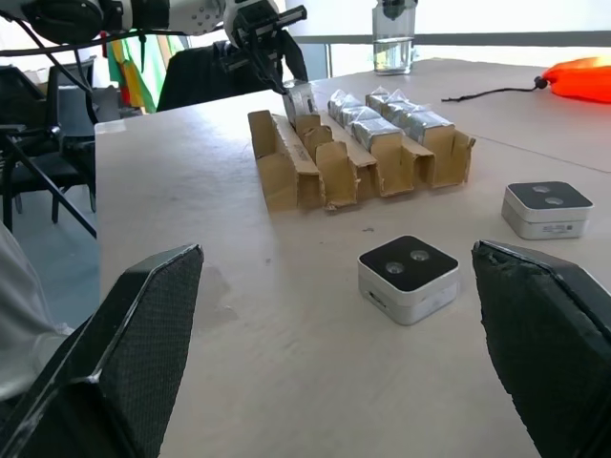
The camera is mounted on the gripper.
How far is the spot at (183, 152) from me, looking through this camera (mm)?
Around 466 mm
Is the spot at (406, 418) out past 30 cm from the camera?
No
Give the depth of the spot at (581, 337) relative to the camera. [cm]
Around 6.0 cm
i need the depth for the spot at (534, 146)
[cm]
Around 36.4 cm
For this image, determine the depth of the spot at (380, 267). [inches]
Around 7.8 in
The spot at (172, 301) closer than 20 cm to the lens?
Yes
